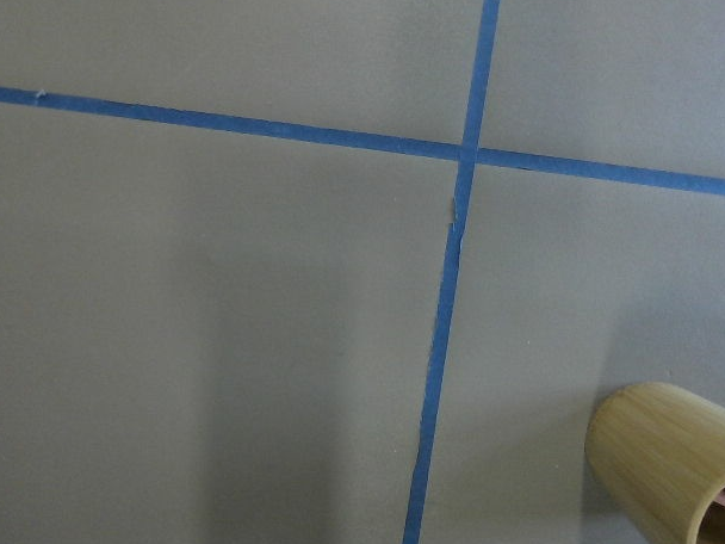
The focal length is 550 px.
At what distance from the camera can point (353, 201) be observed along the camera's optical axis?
1.164 ft

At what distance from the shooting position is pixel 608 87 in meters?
0.34

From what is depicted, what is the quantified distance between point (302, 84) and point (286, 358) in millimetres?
178

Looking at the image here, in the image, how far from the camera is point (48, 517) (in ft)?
1.23

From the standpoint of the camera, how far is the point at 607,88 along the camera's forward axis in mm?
342

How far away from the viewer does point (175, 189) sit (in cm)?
36.2

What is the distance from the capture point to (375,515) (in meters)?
0.36

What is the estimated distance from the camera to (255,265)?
1.182ft

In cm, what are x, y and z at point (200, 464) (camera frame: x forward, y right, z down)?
(36.7, -10.7, 12.8)

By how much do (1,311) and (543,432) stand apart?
367 mm

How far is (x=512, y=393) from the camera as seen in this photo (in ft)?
1.16

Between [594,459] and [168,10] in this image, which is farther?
[168,10]

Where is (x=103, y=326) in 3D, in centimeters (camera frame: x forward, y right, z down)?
(36.9, -17.2, 3.6)

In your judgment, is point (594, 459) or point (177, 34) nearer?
point (594, 459)

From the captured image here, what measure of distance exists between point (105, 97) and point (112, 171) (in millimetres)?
49

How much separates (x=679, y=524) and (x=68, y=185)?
0.39m

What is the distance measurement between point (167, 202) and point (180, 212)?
11 mm

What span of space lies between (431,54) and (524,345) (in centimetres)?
19.4

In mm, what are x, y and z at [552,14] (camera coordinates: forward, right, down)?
(343, 119, -161)

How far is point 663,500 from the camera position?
0.818 feet
